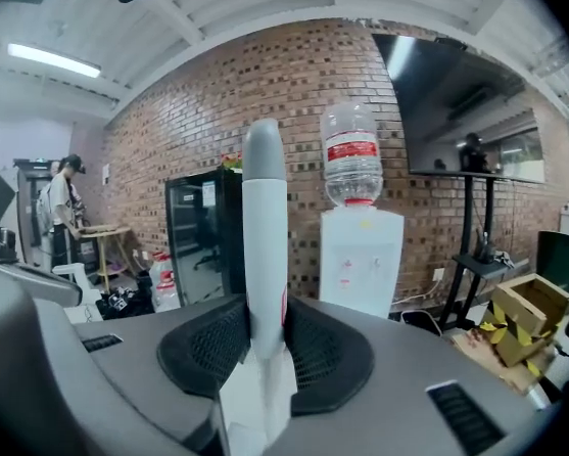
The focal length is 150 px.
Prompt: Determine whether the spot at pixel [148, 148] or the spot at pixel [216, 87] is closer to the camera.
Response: The spot at pixel [216, 87]

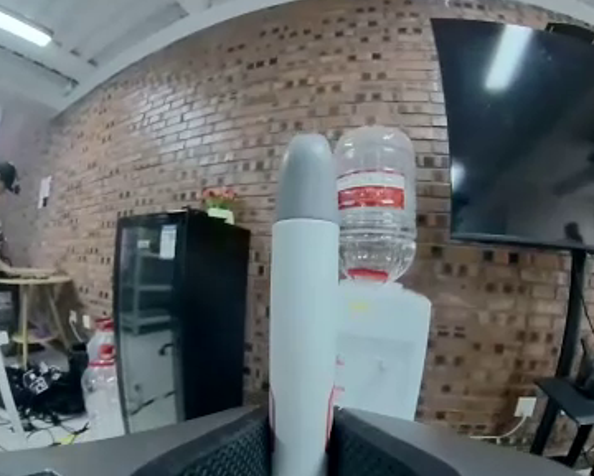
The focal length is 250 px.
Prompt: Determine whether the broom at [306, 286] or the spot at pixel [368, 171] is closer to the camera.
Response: The broom at [306, 286]

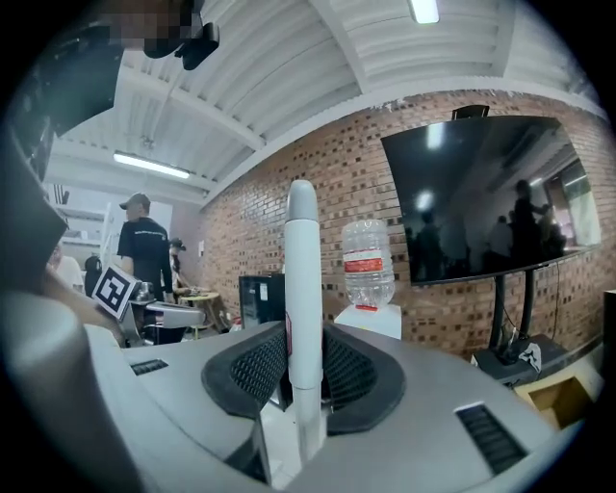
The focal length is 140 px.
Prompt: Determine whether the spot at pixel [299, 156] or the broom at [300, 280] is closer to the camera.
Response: The broom at [300, 280]

